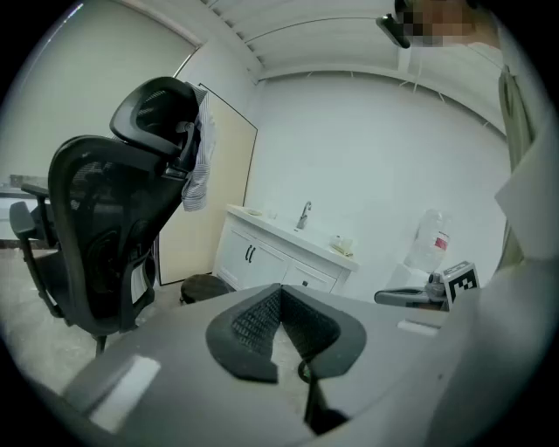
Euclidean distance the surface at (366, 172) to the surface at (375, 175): 8 cm
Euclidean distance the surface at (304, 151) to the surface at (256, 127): 84 cm
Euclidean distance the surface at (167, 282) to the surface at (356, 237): 166 cm
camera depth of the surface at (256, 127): 153 cm
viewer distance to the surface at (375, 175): 95 cm
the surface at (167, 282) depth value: 86 cm
